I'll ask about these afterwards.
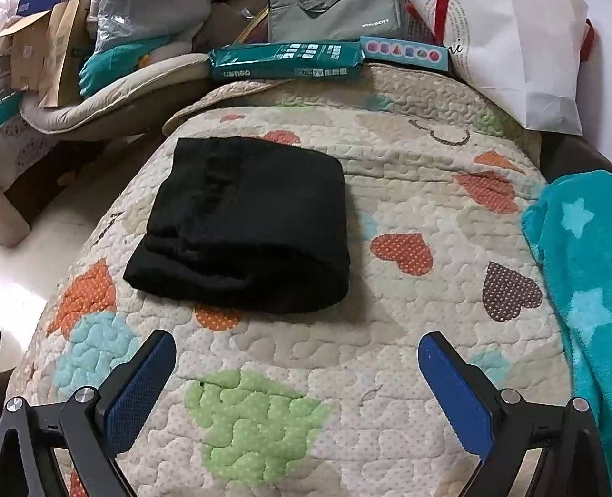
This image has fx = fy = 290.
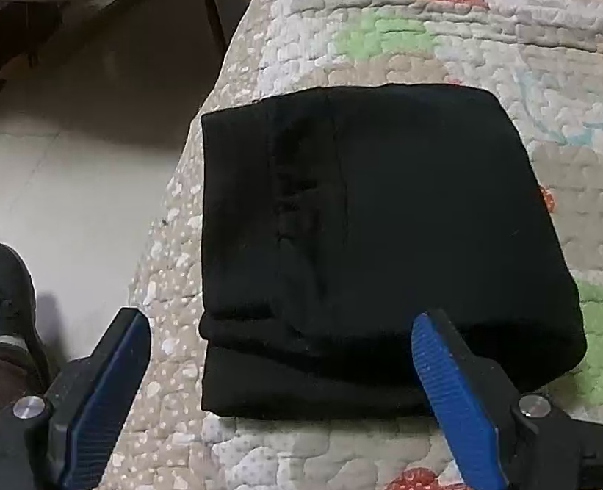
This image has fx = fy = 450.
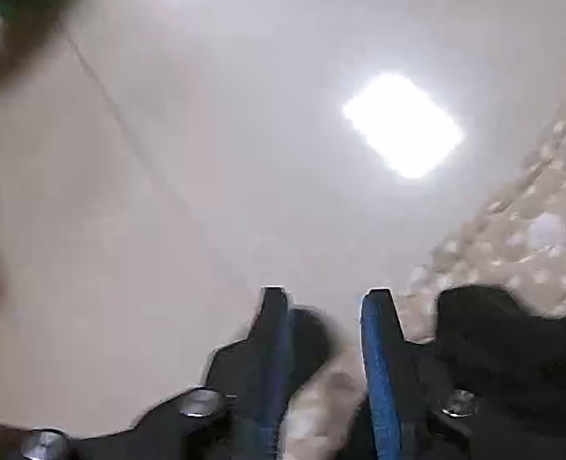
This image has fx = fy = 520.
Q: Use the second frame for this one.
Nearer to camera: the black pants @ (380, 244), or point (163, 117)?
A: The black pants @ (380, 244)
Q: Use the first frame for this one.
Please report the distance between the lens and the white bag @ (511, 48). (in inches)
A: Approx. 13.4 inches
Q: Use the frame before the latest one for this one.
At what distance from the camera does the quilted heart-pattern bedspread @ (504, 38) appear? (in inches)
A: Approx. 14.4 inches
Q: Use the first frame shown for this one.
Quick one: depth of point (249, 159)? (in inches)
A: Approx. 10.8 inches
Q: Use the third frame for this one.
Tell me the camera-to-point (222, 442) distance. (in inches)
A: Approx. 2.9 inches
